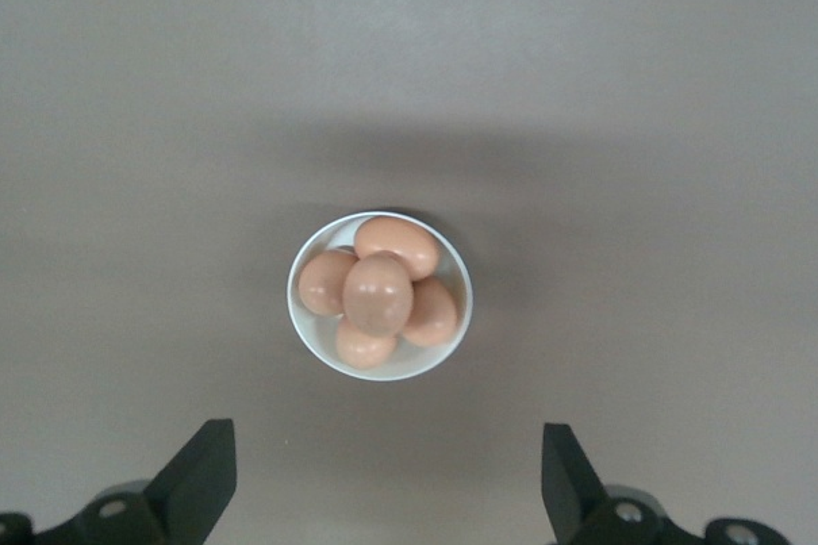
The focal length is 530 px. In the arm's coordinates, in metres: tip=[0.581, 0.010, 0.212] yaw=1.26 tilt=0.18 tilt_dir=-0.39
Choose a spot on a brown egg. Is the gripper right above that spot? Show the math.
Brown egg: pixel (399, 237)
Where the gripper would land: (411, 260)
Error right in the picture ≈ -0.007 m
Error up in the picture ≈ 0.015 m
Picture right, in the arm's axes = (cos(yaw), sin(yaw)) = (cos(1.26), sin(1.26)) = (0.306, 0.952)
Picture up, in the arm's axes = (-sin(yaw), cos(yaw)) = (-0.952, 0.306)
Move = error right · picture right + error up · picture up = -0.007 · (0.306, 0.952) + 0.015 · (-0.952, 0.306) = (-0.016, -0.002) m
New position = tip + move = (0.581, 0.010) + (-0.016, -0.002) = (0.565, 0.008) m
Length of the move = √((-0.016)² + (-0.002)²) = 0.016 m
Lined up (within 0.02 m)? 0.016 < 0.02, so yes
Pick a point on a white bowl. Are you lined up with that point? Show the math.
White bowl: pixel (318, 330)
Where the gripper would land: (411, 260)
Error right in the picture ≈ -0.064 m
Error up in the picture ≈ -0.053 m
Picture right, in the arm's axes = (cos(yaw), sin(yaw)) = (cos(1.26), sin(1.26)) = (0.306, 0.952)
Picture up, in the arm's axes = (-sin(yaw), cos(yaw)) = (-0.952, 0.306)
Move = error right · picture right + error up · picture up = -0.064 · (0.306, 0.952) + (-0.053) · (-0.952, 0.306) = (0.031, -0.077) m
New position = tip + move = (0.581, 0.010) + (0.031, -0.077) = (0.612, -0.067) m
Length of the move = √(0.031² + (-0.077)²) = 0.083 m
Lined up (within 0.02 m)? 0.083 ≥ 0.02, so no
